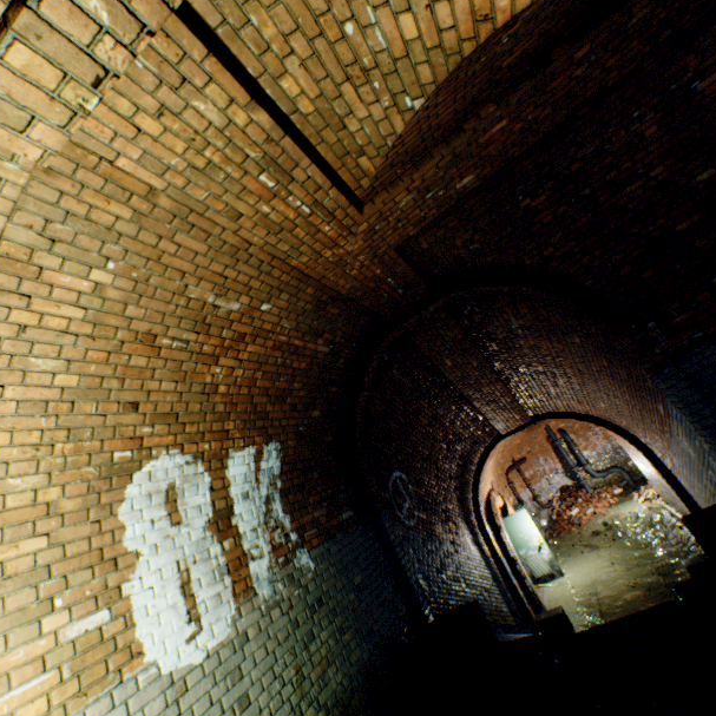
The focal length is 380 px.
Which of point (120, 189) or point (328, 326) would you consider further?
point (328, 326)

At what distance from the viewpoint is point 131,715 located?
2.40m

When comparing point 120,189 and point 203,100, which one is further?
point 120,189

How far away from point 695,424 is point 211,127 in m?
5.64

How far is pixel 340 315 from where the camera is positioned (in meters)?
5.07

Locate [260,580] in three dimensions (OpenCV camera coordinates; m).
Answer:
(-0.93, 2.13, 3.67)

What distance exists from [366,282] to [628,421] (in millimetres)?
7115

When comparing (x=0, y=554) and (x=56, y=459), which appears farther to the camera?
(x=56, y=459)

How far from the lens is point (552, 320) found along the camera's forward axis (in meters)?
6.15

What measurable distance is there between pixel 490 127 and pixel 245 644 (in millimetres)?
4842

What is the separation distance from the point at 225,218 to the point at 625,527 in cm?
1557

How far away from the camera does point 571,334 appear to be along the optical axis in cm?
626

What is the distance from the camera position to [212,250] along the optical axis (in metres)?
3.06

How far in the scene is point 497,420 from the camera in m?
9.17

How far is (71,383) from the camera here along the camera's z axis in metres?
2.62

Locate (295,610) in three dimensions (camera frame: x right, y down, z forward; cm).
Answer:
(-62, 252, 384)

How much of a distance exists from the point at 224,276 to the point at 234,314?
440 mm

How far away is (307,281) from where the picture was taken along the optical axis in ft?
13.5

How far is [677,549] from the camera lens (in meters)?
10.1

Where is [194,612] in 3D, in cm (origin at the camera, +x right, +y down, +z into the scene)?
(-128, 199, 302)

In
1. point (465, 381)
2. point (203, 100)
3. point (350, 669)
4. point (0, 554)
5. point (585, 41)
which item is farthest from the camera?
point (465, 381)

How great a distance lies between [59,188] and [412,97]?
2.15m

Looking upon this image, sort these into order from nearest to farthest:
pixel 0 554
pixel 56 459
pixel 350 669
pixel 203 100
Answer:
pixel 203 100
pixel 0 554
pixel 56 459
pixel 350 669
